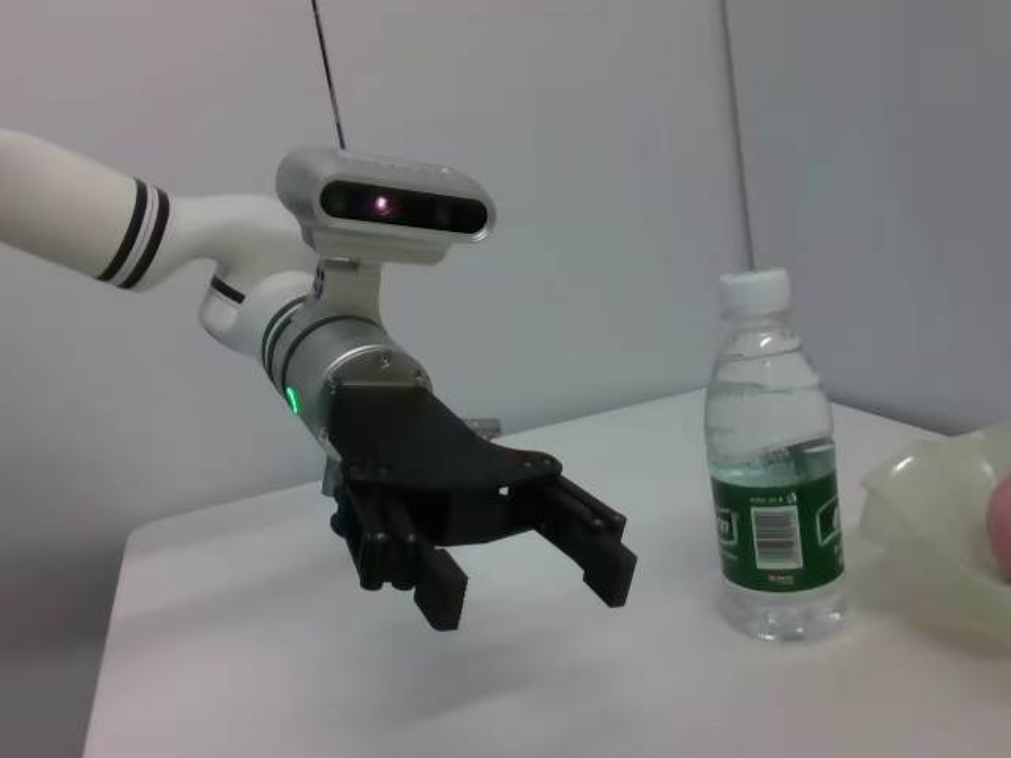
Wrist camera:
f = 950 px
Q: would the bottle be more than 0.027m across
A) No B) Yes
A: B)
Q: The bottle, length end to end?
A) 0.121m B) 0.082m C) 0.262m D) 0.178m
A: D)
Q: Report the depth value at the bottle.
A) 0.761m B) 0.444m
A: B)
